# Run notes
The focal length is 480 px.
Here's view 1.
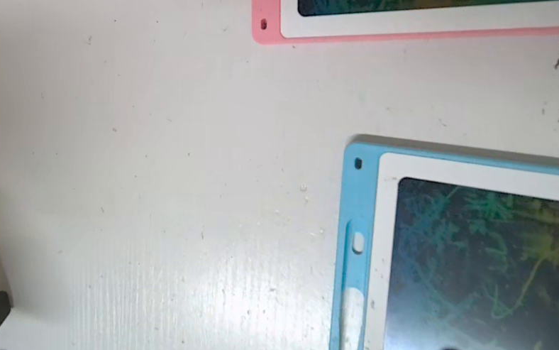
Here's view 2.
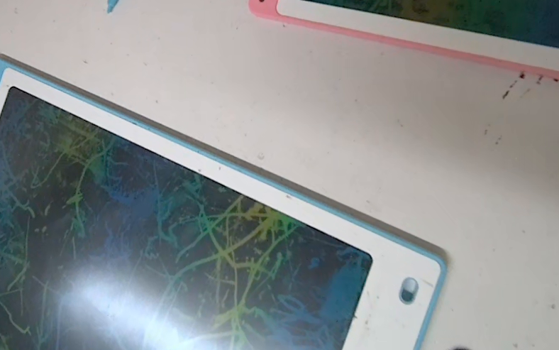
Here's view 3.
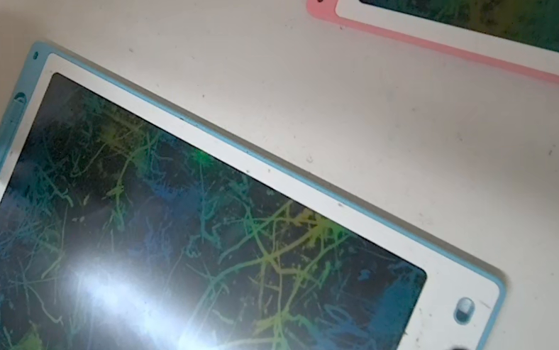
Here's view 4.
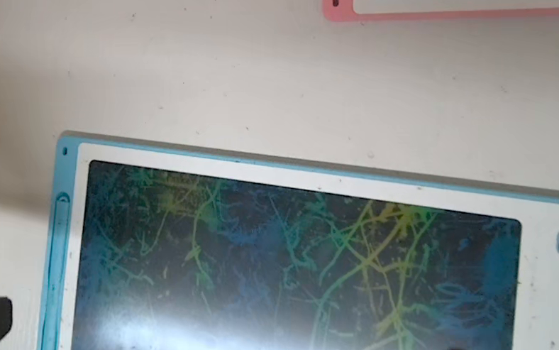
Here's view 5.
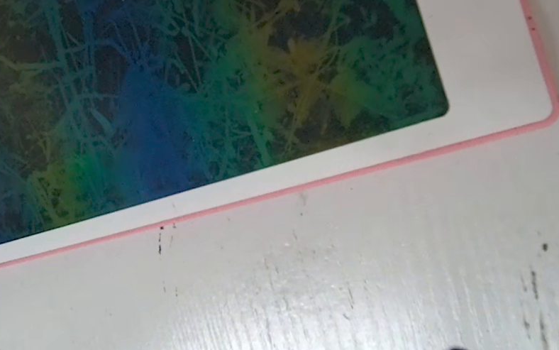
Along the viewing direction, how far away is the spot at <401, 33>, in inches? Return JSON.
{"result_in": 6.4}
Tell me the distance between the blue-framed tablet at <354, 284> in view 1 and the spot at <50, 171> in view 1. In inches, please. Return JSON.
{"result_in": 7.8}
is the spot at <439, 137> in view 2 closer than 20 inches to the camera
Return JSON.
{"result": true}
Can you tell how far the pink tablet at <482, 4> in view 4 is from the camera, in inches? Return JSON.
{"result_in": 9.6}
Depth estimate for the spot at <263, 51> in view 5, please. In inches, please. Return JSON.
{"result_in": 6.9}
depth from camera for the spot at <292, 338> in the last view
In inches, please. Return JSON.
{"result_in": 8.0}
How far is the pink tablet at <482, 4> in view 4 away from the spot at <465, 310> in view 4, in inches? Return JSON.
{"result_in": 5.5}
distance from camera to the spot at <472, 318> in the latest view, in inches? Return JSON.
{"result_in": 7.2}
